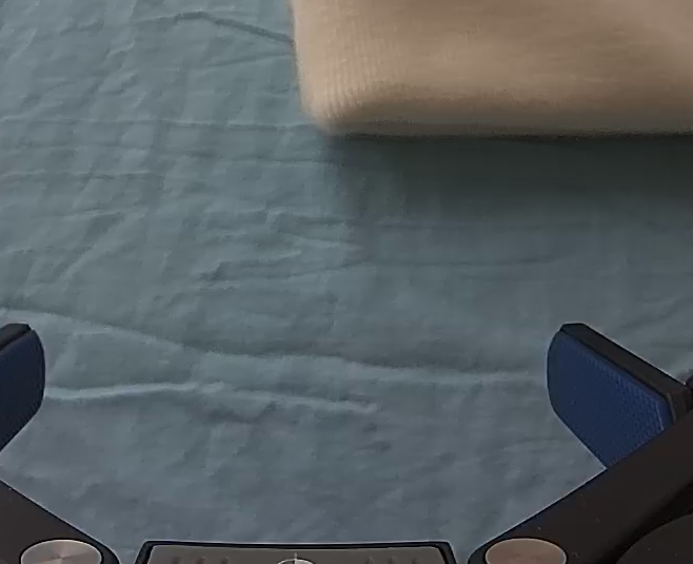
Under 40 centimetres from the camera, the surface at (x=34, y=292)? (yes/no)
Yes

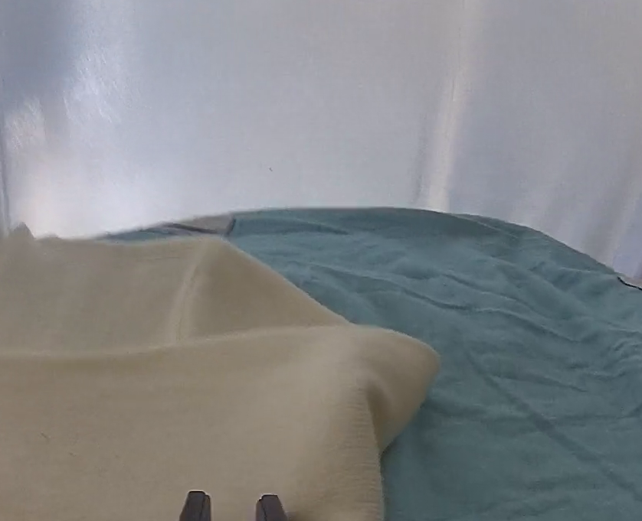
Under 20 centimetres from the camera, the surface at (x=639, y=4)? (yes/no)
No

